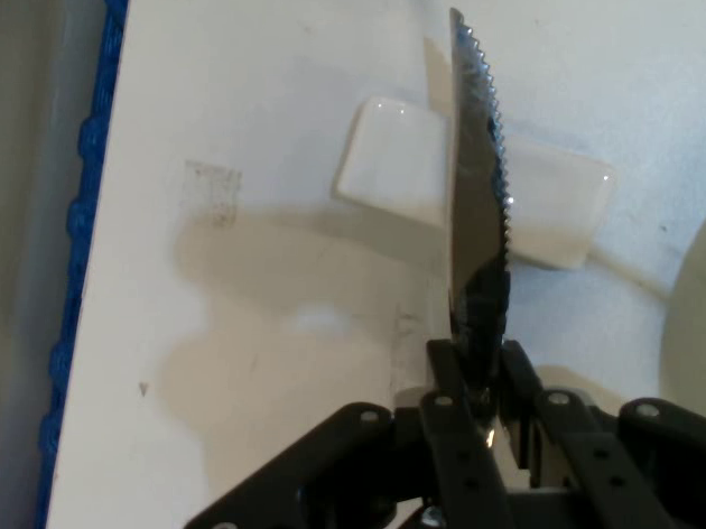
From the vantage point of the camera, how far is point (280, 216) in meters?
0.213

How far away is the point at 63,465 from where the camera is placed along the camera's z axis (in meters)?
0.232

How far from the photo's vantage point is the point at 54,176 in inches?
16.83

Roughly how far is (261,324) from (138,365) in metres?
0.044

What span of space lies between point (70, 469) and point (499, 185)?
17.6 centimetres

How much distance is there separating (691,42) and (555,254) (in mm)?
71

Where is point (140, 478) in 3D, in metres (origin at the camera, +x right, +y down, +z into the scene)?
(-0.071, 0.071, 0.228)

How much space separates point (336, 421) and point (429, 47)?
4.74 inches

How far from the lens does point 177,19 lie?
21.2cm

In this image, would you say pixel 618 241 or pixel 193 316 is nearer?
pixel 618 241

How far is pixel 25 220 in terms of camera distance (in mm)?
409

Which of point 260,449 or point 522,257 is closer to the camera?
point 522,257

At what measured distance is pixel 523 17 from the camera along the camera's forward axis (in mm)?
197

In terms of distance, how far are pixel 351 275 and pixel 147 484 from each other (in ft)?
0.325

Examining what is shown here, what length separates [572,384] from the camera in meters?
0.205

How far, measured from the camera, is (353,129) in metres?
0.191

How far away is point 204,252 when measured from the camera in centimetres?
21.8

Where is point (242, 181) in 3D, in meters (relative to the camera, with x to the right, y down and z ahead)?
(-0.035, -0.026, 0.214)

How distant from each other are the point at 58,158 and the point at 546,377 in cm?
34.1

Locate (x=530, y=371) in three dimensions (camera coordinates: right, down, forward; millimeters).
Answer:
(41, 25, 158)

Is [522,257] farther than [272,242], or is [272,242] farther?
[272,242]
